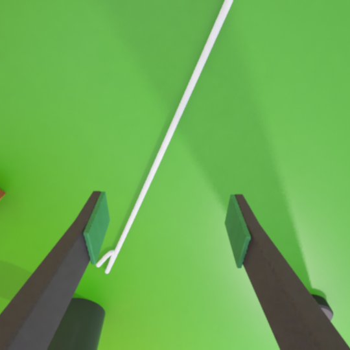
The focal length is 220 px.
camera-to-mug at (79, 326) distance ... 35.1cm
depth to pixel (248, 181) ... 26.6cm
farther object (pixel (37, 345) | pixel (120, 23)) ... Pixel (120, 23)
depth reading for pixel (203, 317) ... 42.3cm
